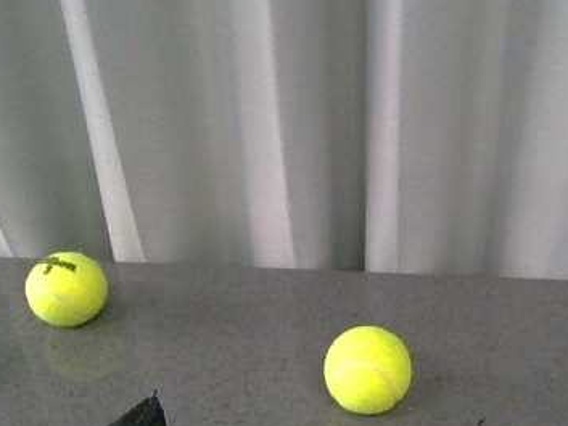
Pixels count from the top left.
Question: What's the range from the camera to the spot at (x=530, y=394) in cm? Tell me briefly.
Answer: Maybe 49.3 cm.

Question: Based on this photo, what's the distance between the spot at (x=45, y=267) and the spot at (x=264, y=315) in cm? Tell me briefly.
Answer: Close to 20.0 cm.

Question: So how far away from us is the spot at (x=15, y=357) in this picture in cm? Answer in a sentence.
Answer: That's 58.7 cm.

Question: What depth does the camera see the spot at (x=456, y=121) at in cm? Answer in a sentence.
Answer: The depth is 62.5 cm.

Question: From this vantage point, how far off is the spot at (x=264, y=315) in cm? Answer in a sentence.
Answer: It's roughly 62.4 cm from the lens.

